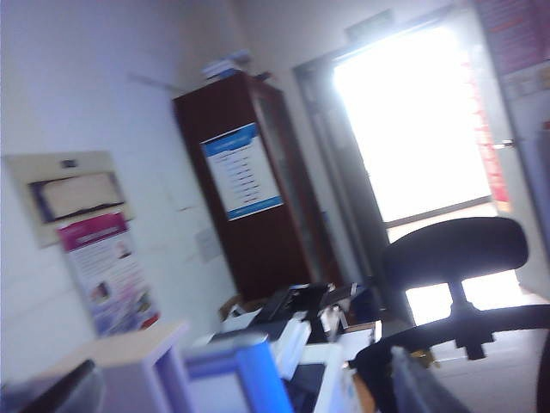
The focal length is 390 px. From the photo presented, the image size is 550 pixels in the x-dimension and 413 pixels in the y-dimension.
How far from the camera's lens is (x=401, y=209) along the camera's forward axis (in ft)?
9.722

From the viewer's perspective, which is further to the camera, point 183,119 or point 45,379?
point 183,119

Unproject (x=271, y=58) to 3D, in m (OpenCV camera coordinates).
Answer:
(-0.072, -1.037, 2.714)

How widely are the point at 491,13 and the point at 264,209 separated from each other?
193.9cm

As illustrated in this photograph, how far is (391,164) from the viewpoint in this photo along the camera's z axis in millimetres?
2920

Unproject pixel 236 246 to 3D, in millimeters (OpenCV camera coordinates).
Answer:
(-233, 199, 1991)

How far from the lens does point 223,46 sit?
2.451 metres

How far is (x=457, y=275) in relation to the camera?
2.649ft

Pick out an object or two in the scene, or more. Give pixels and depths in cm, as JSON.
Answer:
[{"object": "bright doorway", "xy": [412, 120], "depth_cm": 284.5}, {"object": "brown cabinet", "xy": [265, 249], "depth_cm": 197.6}]

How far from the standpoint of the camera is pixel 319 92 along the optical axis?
2.813 metres

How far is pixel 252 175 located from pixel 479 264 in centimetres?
129.6

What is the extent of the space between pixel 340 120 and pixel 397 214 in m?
0.836

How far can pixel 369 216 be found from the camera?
114.80 inches

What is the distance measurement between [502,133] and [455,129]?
0.299 meters

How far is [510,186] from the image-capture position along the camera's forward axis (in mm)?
2671

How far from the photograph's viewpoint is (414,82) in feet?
9.136

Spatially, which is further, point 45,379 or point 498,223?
point 498,223

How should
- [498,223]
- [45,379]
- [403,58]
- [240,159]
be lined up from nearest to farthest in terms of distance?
[45,379]
[498,223]
[240,159]
[403,58]
